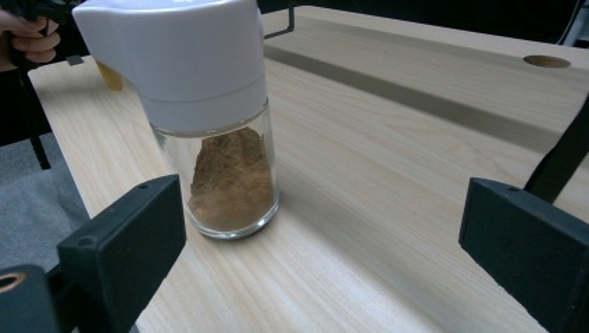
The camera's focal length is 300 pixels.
Q1. Would you say the point at [311, 163] sits under 40 cm away from the camera? True or false?
A1. true

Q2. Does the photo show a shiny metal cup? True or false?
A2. false

Q3. I'm wondering how far the jar @ [224, 139] is from the point at [153, 82]. Give it in cm.
A3. 4.6

Q4. Measure the point at [192, 49] to the point at [431, 129], straight line. Give it in cm.
A4. 26.8

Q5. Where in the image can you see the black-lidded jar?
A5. not found

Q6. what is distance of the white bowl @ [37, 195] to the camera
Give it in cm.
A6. white bowl not found

